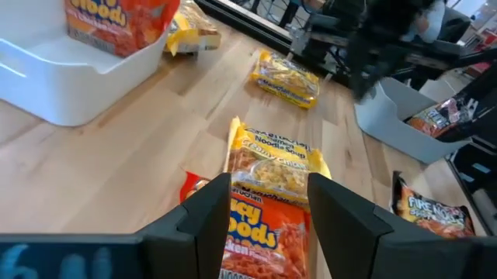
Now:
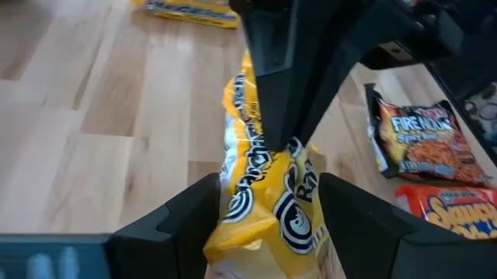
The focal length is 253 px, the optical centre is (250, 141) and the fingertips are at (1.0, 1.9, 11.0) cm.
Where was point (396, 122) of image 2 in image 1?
[411, 200]
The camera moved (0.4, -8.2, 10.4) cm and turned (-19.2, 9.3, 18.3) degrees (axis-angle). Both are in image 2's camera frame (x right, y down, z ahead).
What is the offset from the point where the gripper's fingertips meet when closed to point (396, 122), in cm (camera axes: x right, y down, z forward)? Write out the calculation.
Match in image 1: (411, 200)
Lens distortion: small
Without the rotation = (411, 200) rotated by (19.2, -9.3, -18.3) degrees = (356, 71)
Parallax in y = 71 - 122 = -51 px
Pixels from centre = 71 - 141 = -70 px
Depth = (focal length * move down - pixels from centre * move ahead) / parallax = (253 * (-8.2) - (-70) * 10.4) / (-51) = (-2074.6 - (-728)) / (-51) = -1346.6 / (-51) = 26.4 cm
Right of the camera ≈ 15.5 cm
Down from the camera ≈ -2.1 cm
From the fingertips = (right, down, depth) - fingertips = (15.5, -2.1, 26.4) - (1.0, 1.9, 11.0) = (14.5, -4.0, 15.4) cm
Would the fingertips close on that exact spot? no
